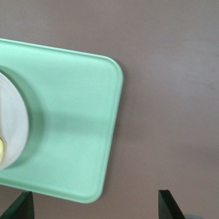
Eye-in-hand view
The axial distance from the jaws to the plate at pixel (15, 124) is 22.1 cm.
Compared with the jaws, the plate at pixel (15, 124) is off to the left.
